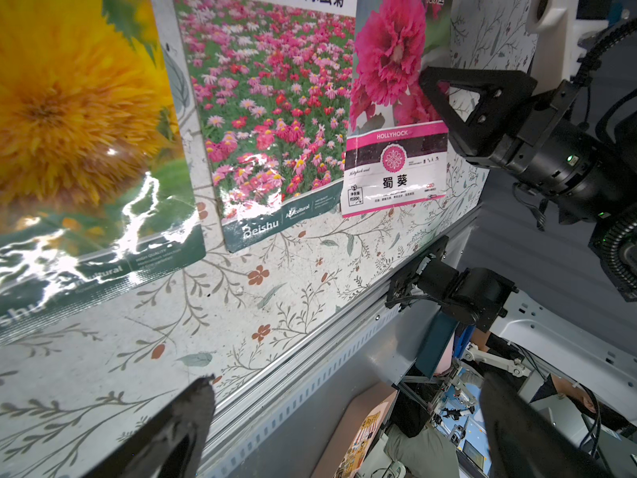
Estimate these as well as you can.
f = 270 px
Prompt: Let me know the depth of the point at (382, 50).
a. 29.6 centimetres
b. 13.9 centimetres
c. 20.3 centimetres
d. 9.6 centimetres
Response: c

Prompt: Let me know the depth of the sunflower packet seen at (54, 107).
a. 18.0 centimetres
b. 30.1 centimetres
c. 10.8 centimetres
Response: c

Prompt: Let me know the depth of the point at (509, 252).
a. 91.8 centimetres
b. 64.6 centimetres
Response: b

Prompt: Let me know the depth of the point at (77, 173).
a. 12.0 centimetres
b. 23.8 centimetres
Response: a

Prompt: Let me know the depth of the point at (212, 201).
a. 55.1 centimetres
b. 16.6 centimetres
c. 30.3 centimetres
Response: b

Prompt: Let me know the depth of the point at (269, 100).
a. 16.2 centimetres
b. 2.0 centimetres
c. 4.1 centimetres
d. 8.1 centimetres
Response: a

